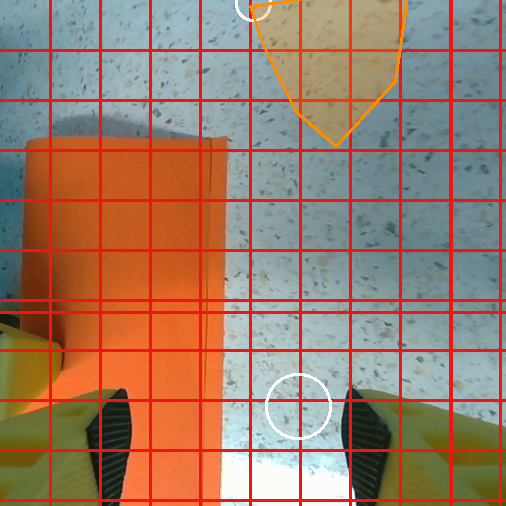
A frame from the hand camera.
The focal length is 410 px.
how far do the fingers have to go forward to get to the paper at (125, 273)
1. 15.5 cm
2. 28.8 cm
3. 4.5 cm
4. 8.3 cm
4
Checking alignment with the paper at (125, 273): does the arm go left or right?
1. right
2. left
2
